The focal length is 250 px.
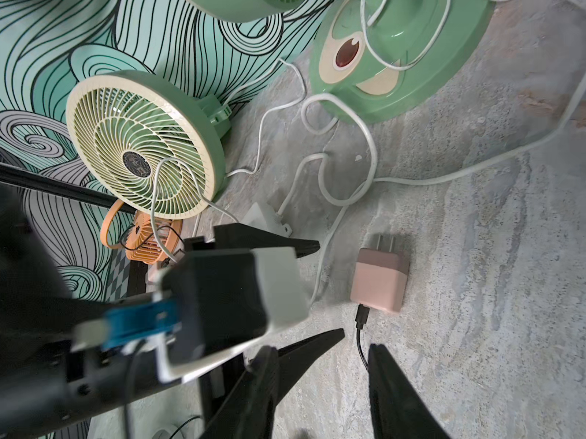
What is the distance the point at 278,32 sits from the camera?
42.5 cm

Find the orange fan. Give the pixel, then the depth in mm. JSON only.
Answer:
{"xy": [146, 246], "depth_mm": 562}

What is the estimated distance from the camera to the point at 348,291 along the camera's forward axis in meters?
0.263

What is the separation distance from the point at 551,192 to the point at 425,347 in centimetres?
14.8

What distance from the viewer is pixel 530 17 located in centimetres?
20.1

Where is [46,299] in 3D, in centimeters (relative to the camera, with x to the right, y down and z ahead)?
(-11.5, 3.5, 12.9)

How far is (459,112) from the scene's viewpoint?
22.6cm

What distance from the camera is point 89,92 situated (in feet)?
1.244

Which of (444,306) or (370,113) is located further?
(370,113)

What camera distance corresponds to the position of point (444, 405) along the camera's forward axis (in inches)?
7.10

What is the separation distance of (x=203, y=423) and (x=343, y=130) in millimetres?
310

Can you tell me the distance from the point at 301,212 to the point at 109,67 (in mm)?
452

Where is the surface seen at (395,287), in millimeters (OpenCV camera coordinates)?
(92, 56, 211)

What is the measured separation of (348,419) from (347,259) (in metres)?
0.141

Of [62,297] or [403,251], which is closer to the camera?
[62,297]

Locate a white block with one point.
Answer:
[263, 217]

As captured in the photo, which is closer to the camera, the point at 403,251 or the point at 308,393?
the point at 403,251

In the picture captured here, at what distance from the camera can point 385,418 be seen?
0.229ft

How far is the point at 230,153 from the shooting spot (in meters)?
0.535
